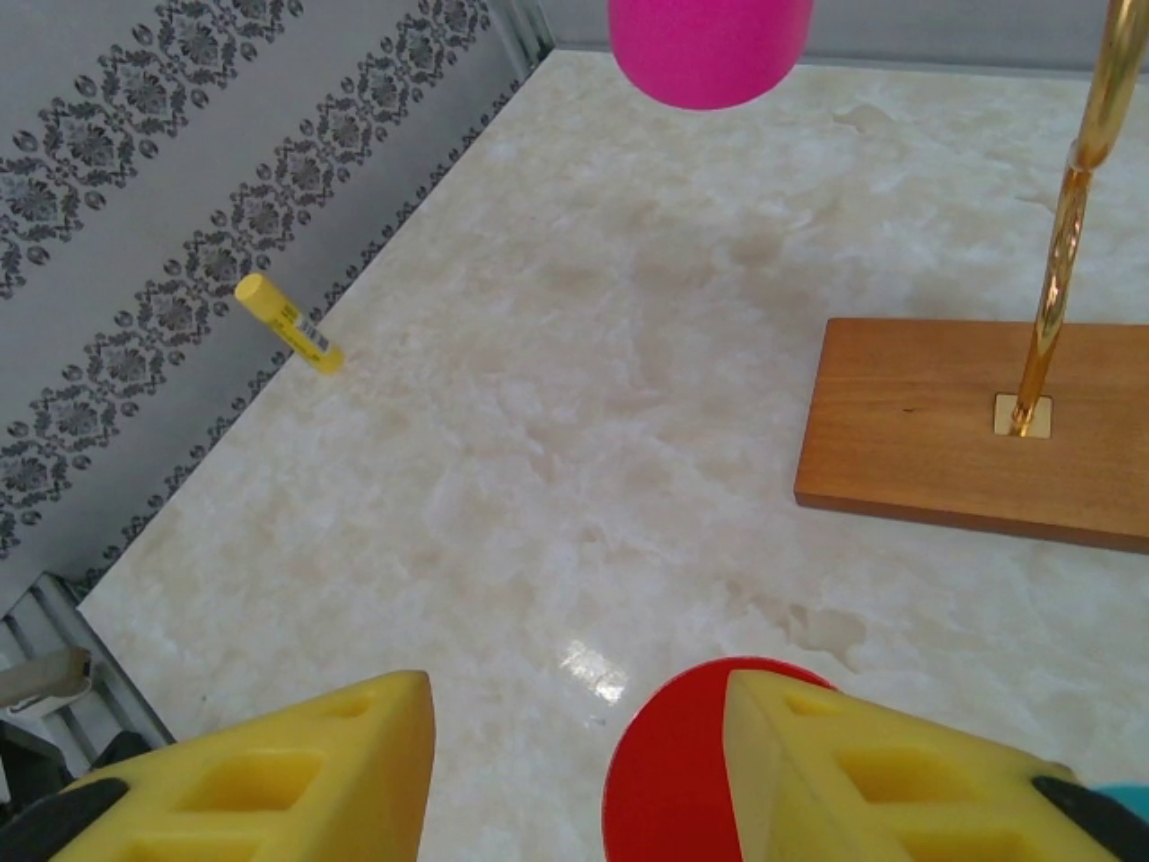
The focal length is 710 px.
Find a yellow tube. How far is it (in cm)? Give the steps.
Position in the image: (288, 324)
Edges: (242, 279), (336, 371)
Apparent size = √((336 − 242)² + (371 − 279)²) = 132 px
True size ≈ 10.7 cm
Depth = focal length × true size ÷ apparent size = 710 × 10.7 ÷ 132 = 57.6 cm
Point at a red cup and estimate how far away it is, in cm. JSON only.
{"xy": [701, 791], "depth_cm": 20.4}
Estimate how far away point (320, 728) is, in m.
0.07
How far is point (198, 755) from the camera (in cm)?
6.8
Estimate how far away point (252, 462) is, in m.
0.59
